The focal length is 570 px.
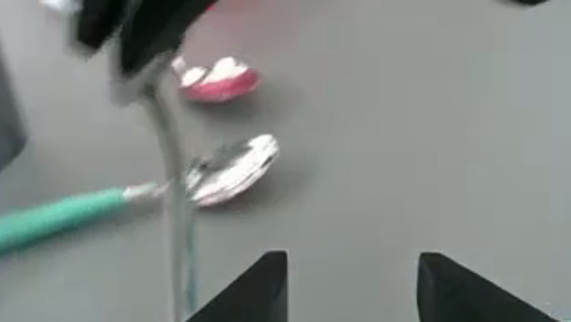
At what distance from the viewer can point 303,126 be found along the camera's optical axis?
348 mm

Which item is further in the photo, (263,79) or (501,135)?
(263,79)

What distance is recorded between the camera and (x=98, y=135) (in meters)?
0.347

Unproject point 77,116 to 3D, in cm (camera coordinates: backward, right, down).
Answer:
(-35.8, -12.9, -2.8)

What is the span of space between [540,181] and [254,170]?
0.528 ft

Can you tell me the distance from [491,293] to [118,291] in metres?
0.226

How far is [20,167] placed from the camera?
0.331 metres

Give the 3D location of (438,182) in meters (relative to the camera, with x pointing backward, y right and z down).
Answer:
(-0.317, 0.086, 0.012)

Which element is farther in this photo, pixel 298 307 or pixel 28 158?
pixel 28 158

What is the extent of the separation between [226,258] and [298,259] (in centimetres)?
3.6

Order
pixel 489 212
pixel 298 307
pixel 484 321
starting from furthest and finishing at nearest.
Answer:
pixel 489 212
pixel 298 307
pixel 484 321

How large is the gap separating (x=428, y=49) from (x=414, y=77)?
0.108 feet

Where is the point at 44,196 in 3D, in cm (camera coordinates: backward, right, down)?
(-31.6, -13.3, 2.0)

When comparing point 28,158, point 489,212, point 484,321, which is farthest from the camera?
point 28,158

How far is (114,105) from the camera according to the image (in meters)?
0.363

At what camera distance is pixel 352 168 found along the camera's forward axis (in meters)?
0.324

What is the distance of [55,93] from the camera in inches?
14.70

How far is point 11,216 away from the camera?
293 millimetres

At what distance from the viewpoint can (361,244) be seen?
291 mm

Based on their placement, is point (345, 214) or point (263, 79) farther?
point (263, 79)

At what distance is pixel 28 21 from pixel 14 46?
0.029 m

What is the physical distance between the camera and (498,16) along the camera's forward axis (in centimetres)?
41.9

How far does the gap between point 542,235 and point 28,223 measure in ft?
0.868
